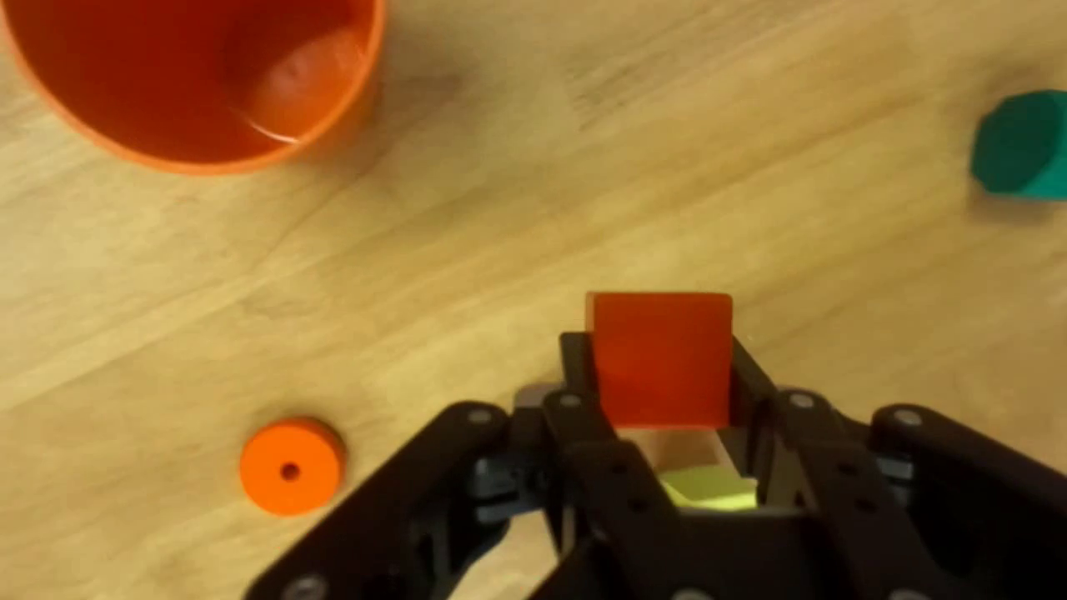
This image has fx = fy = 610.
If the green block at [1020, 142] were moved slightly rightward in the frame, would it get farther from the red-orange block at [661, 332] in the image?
yes

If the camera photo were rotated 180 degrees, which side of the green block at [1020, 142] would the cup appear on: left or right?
right

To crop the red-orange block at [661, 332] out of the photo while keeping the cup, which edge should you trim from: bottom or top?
bottom

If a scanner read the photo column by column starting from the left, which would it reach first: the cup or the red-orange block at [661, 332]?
the cup

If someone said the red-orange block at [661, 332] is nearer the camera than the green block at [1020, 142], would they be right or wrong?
right

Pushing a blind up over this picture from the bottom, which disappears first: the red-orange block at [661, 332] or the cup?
the red-orange block

